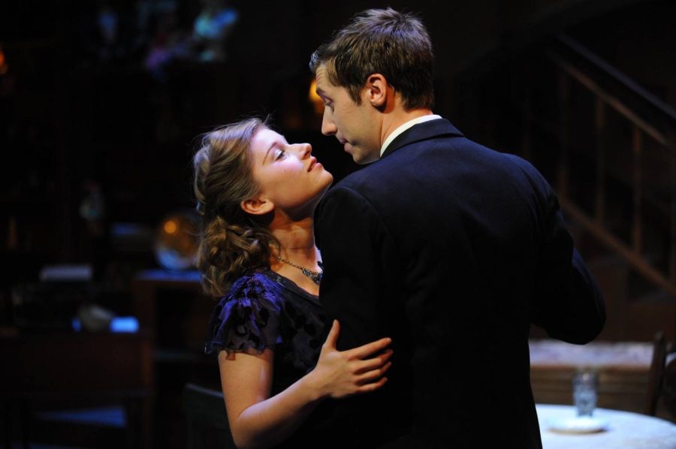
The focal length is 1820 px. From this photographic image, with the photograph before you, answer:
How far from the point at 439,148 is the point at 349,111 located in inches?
7.9

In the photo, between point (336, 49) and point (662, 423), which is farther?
point (662, 423)

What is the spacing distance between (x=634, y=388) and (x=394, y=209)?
7200mm

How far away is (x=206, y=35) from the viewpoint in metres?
12.8

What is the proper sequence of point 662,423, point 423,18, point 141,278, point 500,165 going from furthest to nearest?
point 423,18, point 141,278, point 662,423, point 500,165

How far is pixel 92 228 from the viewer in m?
13.2

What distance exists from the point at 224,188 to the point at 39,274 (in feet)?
34.0

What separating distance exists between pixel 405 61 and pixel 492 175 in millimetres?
237

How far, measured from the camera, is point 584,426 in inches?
197

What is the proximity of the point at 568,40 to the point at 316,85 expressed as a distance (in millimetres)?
9416

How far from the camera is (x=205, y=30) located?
12781 mm

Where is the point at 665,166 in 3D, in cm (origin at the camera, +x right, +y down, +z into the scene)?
(232, -41, 1285)

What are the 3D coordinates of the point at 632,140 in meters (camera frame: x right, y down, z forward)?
(2.15, -0.61, 13.27)

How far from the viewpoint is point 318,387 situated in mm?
2916

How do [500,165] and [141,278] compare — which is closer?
[500,165]

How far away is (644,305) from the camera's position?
34.4ft

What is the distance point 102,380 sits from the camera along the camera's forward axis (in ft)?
33.1

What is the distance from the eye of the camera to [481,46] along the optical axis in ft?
41.8

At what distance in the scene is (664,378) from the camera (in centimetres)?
619

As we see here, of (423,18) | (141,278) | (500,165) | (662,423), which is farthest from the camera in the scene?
(423,18)

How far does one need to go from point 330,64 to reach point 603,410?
115 inches

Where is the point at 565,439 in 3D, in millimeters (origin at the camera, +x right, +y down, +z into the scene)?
(604, 572, 4832)

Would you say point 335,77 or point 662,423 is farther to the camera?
point 662,423
